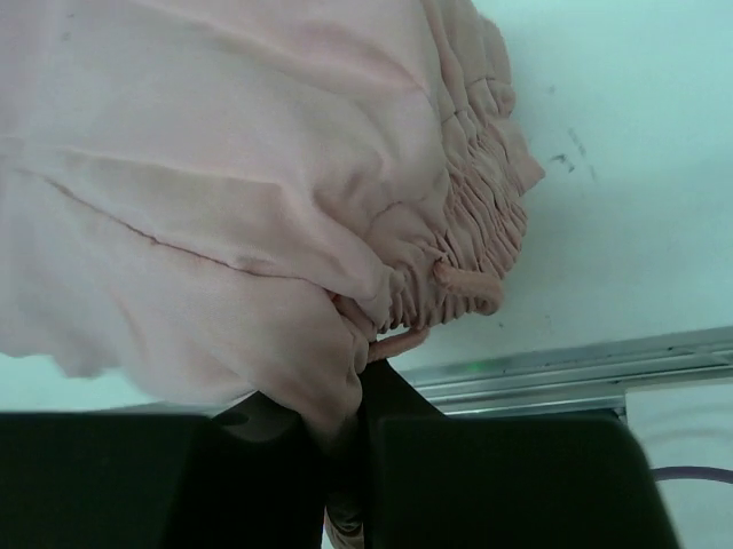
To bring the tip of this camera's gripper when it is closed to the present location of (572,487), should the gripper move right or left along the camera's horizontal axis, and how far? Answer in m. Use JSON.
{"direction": "right", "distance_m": 0.020}

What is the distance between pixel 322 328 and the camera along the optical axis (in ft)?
0.316

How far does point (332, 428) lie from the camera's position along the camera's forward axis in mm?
87

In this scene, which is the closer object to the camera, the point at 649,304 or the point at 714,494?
the point at 649,304

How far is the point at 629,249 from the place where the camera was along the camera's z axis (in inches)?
10.70

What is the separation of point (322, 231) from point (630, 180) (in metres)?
0.226

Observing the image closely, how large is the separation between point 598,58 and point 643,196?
81 mm

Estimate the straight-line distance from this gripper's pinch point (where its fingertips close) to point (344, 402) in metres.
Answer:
0.060

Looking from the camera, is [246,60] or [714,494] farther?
[714,494]

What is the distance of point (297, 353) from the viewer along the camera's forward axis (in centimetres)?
9.2

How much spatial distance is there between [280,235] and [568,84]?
0.212 meters

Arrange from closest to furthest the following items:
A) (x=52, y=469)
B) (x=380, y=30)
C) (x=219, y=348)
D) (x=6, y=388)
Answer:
(x=52, y=469) < (x=219, y=348) < (x=380, y=30) < (x=6, y=388)

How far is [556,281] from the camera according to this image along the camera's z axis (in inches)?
11.39

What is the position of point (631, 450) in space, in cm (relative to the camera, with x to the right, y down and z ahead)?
(1.9, 1.2, 3.2)

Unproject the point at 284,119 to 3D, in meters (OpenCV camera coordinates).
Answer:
(-0.021, -0.042, 0.115)

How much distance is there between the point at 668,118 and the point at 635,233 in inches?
2.59

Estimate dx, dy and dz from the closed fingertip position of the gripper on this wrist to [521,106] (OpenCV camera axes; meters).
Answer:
(0.093, -0.115, 0.101)

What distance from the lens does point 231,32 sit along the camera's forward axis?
134mm

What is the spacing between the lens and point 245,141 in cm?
11.7

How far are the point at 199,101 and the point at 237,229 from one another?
0.050 meters

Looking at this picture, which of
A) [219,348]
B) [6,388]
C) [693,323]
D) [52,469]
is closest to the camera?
[52,469]

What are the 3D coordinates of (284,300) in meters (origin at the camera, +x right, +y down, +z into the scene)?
(-0.018, 0.004, 0.097)

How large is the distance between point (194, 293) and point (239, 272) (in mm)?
13

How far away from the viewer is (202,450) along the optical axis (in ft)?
0.118

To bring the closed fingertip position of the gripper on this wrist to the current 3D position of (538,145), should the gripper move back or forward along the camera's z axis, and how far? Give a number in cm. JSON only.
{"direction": "forward", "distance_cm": 10.8}

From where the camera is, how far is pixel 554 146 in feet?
0.839

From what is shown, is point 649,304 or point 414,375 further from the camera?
point 414,375
